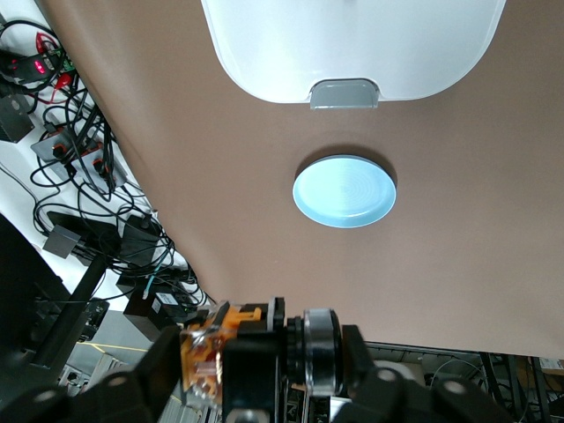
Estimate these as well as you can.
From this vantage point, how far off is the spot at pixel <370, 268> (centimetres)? 84.9 cm
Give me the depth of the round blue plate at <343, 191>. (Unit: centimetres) 65.0 cm
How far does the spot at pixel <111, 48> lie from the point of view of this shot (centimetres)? 49.7 cm
